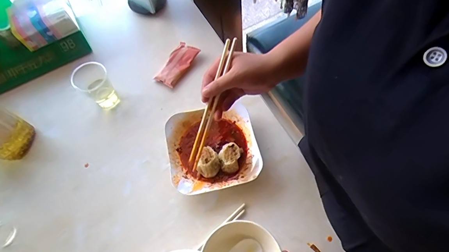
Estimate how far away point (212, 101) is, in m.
0.449
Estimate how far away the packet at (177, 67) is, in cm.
65.6
